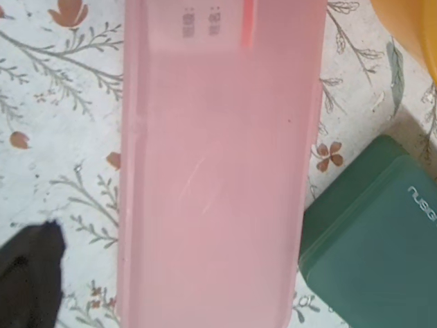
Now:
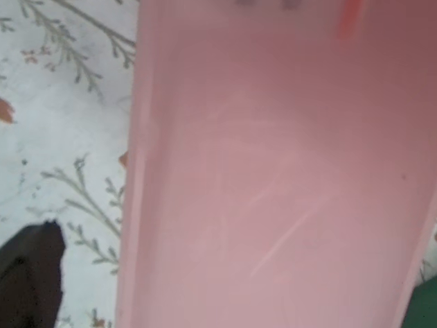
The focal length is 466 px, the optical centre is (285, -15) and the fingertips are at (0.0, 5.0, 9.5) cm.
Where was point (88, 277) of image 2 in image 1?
[87, 255]
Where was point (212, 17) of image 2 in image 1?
[170, 46]
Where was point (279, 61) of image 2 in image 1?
[211, 66]
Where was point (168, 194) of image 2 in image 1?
[148, 168]
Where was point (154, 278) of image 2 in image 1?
[144, 230]
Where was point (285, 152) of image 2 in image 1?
[219, 123]
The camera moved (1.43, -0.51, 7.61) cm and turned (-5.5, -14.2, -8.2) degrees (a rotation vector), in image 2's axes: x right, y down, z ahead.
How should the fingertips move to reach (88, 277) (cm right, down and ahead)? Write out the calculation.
Match in image 1: (87, 255)
Lens distortion: small
Without the rotation = (87, 255) rotated by (5.5, 14.2, 8.2) degrees = (190, 162)
Disparity in y = 162 − 277 = -115 px
Pixels from centre = 162 − (-15) = 177 px
Depth = (focal length × move down − pixels from centre × move ahead) / disparity = (466 × (-0.51) − 177 × 7.61) / (-115) = (-237.66 − 1346.97) / (-115) = -1584.63 / (-115) = 13.8 cm
Right of the camera ≈ -5.8 cm
Down from the camera ≈ 8.1 cm
From the fingertips = (right, down, depth) − fingertips = (-5.8, 8.1, 13.8) − (0.0, 5.0, 9.5) = (-5.8, 3.1, 4.3) cm
Would the fingertips close on that exact spot? no
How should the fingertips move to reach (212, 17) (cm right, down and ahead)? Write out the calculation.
Match in image 1: (170, 46)
Lens distortion: small
Without the rotation = (170, 46) rotated by (5.5, 14.2, 8.2) degrees = (284, -9)
Disparity in x = 284 − 212 = 72 px
Pixels from centre = 284 − 285 = -1 px
Depth = (focal length × move right − pixels from centre × move ahead) / disparity = (466 × 1.43 − (-1) × 7.61) / 72 = (666.38 − (-7.61)) / 72 = 673.99 / 72 = 9.4 cm
Right of the camera = (x − centre x) × depth / focal length = (212 − 285) × 9.4 / 466 = -1.5 cm
Down from the camera = (y − centre y) × depth / focal length = (17 − (-15)) × 9.4 / 466 = 0.6 cm
From the fingertips = (right, down, depth) − fingertips = (-1.5, 0.6, 9.4) − (0.0, 5.0, 9.5) = (-1.5, -4.4, -0.1) cm
Would the fingertips close on that exact spot? no
